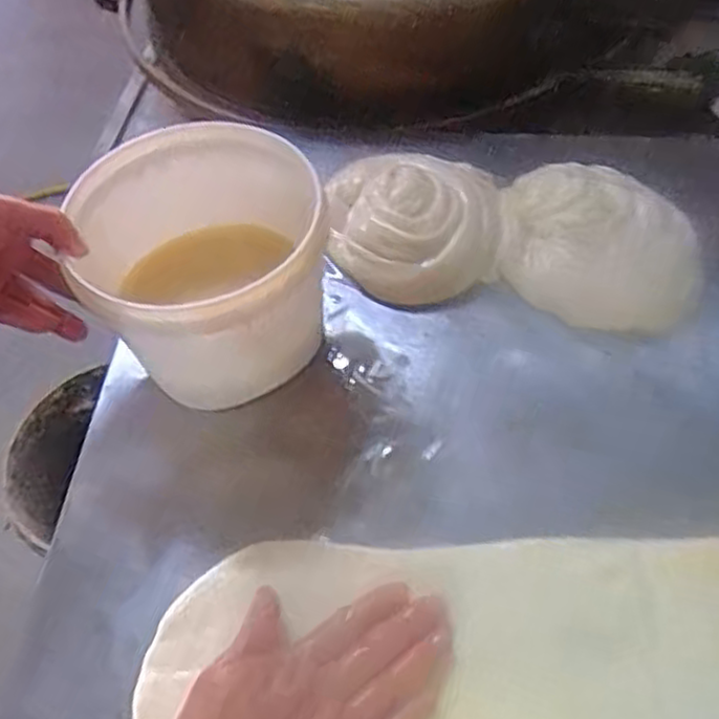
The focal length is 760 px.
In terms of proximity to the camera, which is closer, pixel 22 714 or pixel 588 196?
pixel 22 714

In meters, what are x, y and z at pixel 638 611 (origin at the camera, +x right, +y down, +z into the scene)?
(0.187, 0.168, 0.521)

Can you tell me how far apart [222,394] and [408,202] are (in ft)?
0.779

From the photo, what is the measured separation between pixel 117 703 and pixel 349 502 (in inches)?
7.89

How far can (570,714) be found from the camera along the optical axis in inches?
19.32

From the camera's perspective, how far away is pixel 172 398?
63.2 cm

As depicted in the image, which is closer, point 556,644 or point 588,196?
point 556,644

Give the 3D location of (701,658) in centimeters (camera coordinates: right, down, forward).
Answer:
(22.0, 19.1, 50.1)

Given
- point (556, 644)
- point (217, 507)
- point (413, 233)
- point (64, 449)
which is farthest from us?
point (64, 449)

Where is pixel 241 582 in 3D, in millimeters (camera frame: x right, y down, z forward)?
(-79, 149, 529)

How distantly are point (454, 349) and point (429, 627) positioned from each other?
231 mm

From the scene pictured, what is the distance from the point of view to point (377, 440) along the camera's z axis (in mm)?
610

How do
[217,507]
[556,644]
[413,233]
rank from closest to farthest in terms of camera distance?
[556,644], [217,507], [413,233]

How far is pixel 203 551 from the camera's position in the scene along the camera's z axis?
56.8 cm

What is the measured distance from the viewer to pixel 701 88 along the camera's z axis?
82.4 cm

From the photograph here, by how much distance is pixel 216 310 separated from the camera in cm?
50.6

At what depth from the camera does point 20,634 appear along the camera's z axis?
152.6cm

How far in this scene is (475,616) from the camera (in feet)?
1.703

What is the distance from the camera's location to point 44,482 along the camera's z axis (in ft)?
3.660

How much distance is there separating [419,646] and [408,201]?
1.221 feet

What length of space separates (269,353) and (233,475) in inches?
4.73

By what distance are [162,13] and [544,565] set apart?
0.809 m

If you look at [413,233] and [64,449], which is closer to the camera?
[413,233]
